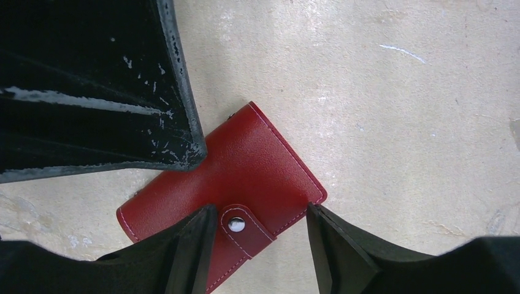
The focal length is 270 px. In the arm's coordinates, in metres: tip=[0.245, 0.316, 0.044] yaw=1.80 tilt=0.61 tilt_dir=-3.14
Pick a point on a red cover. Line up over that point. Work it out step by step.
Red cover: at (253, 177)
Where the gripper would land: (258, 209)
Offset right in the picture: about -0.003 m
Offset up in the picture: about 0.019 m
Picture right, in the arm's axes = (cos(yaw), sin(yaw)) = (cos(1.80), sin(1.80)) = (-0.227, 0.974)
Picture up, in the arm's axes = (-sin(yaw), cos(yaw)) = (-0.974, -0.227)
Move = offset right * picture right + offset up * picture up = -0.003 * (-0.227, 0.974) + 0.019 * (-0.974, -0.227) = (-0.018, -0.007) m
New position = tip + move = (0.245, 0.316) + (-0.018, -0.007) = (0.227, 0.309) m
Length of the move = sqrt((-0.018)^2 + (-0.007)^2) = 0.019 m
Lined up to begin with (within 0.02 m)? 0.019 < 0.02, so yes
